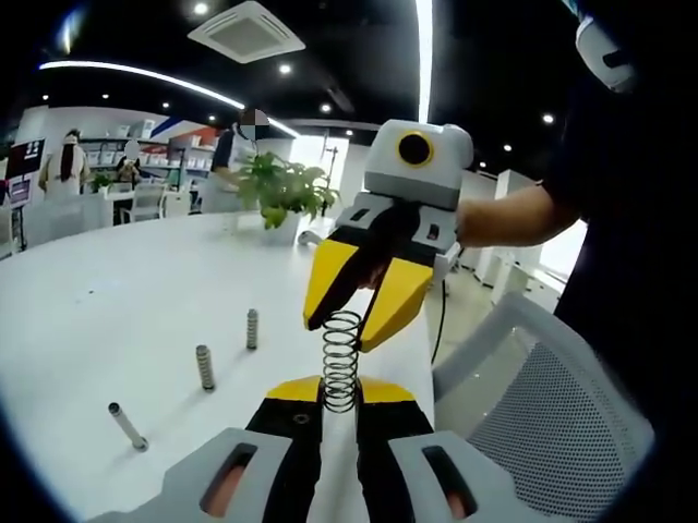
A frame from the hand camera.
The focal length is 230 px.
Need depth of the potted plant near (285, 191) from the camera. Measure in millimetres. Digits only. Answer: 750
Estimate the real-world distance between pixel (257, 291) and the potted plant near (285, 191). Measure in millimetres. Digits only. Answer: 448
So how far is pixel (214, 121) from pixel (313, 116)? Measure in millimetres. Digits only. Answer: 2352
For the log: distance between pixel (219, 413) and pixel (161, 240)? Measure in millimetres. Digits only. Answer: 693
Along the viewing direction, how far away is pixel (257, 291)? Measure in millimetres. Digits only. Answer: 435
